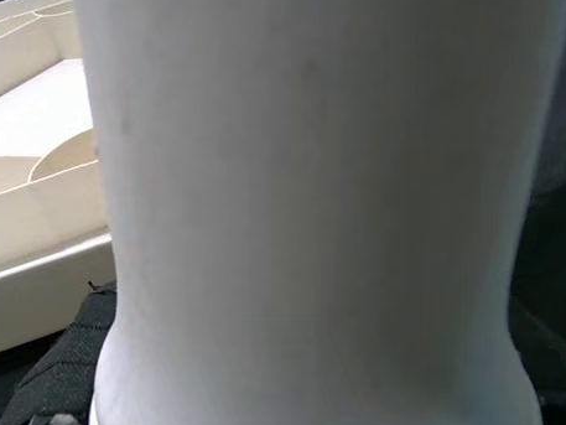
Q: The point at <284, 361> and the point at <37, 61>: which of them is farther from the lens? Answer in a sentence.
A: Between the point at <284, 361> and the point at <37, 61>, the object deeper in the scene is the point at <37, 61>.
Q: For this image, determine the depth of the leg at <315, 219>. Answer in a sentence.
A: Looking through the camera, the leg at <315, 219> is about 5.0 centimetres away.
Q: What is the depth value of the point at <555, 227>? Answer in a sentence.
A: From the viewpoint of this photo, the point at <555, 227> is 18.7 centimetres away.
Q: Which object lies further away from the lens, the point at <19, 238> or the point at <384, 293>? Answer in a sentence.
A: Between the point at <19, 238> and the point at <384, 293>, the greater distance from the camera belongs to the point at <19, 238>.
